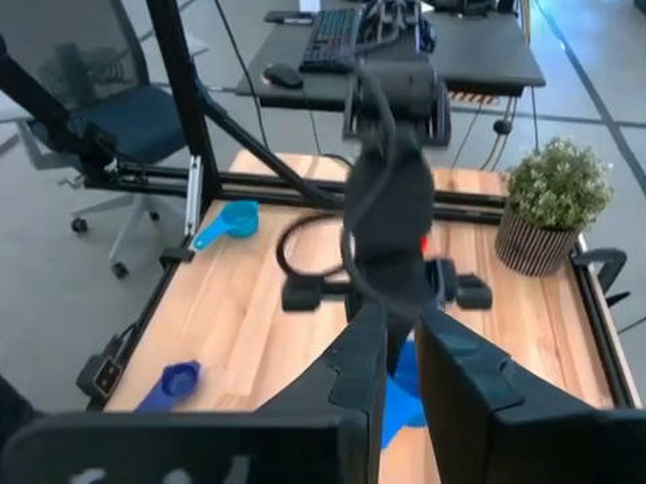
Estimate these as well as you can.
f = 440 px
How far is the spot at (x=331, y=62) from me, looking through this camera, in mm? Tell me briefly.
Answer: Approximately 1209 millimetres.
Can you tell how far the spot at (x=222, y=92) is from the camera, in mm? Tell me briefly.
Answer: Estimated at 3013 millimetres.
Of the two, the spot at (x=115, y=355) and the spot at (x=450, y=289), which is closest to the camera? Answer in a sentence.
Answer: That would be the spot at (x=450, y=289).
